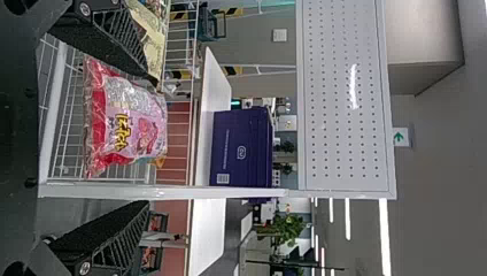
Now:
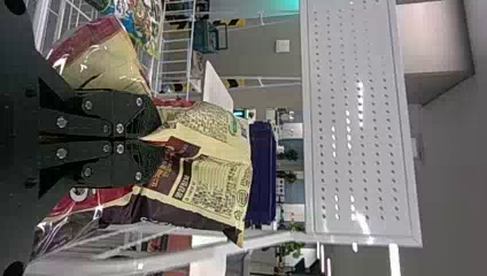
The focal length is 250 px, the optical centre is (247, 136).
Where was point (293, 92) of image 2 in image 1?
[289, 81]
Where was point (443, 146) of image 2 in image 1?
[433, 135]
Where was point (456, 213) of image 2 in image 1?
[443, 198]
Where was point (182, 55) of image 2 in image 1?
[183, 44]
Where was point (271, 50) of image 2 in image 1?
[269, 39]
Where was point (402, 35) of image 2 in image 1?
[396, 25]
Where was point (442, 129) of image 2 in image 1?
[433, 118]
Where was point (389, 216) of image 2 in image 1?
[370, 175]
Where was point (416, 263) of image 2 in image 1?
[404, 247]
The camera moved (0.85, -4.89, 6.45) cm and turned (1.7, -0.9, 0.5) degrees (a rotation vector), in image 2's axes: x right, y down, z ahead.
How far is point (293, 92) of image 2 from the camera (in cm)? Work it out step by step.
Match in image 1: (289, 81)
Lens distortion: small
Corrected for the turn = (289, 81) rotated by (-1.7, 0.9, -0.5) degrees = (292, 88)
Parallax in y = 88 - 92 = -4 px, too small to triangulate
Estimated depth ≈ 244.8 cm
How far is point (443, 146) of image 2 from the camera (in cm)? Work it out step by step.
Match in image 1: (433, 135)
Lens distortion: small
Corrected for the turn = (433, 135) rotated by (-1.7, 0.9, -0.5) degrees = (439, 141)
Parallax in y = 141 - 146 = -5 px, too small to triangulate
Estimated depth ≈ 236.5 cm
